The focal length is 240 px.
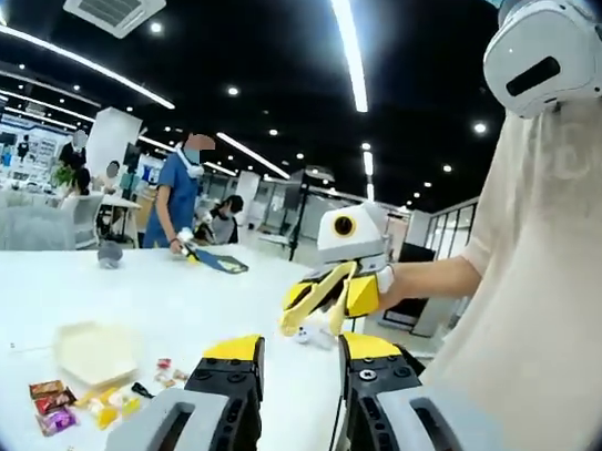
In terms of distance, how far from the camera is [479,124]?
87.89 inches

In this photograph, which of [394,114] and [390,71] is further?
[394,114]

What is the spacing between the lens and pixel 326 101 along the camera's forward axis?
118.98 inches

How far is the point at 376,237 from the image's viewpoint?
26.3cm

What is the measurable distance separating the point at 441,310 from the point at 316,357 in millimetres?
2606

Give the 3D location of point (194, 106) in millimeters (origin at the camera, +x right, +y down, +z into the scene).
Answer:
(-2045, -2295, 3788)

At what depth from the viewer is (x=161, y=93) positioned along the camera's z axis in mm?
3275

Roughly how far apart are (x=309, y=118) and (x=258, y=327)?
11.809 ft

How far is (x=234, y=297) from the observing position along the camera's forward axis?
0.914 m

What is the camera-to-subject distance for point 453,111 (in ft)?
7.489

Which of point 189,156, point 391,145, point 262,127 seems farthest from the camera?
point 262,127

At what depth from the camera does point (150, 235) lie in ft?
4.200

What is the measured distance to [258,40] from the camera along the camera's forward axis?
6.537 feet

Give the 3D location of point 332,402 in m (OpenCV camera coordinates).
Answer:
(0.074, 0.410, 0.427)

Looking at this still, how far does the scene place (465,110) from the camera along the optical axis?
2161 millimetres

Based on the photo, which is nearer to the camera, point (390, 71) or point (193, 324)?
point (193, 324)

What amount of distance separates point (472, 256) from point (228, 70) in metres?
3.413

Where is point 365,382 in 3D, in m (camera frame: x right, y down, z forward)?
(0.023, 0.055, 0.067)

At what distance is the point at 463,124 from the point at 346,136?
208.7 cm

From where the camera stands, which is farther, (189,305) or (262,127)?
(262,127)

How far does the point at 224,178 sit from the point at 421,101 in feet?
16.166

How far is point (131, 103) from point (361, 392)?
5960 mm

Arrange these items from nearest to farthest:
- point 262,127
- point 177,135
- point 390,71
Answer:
point 390,71 → point 262,127 → point 177,135
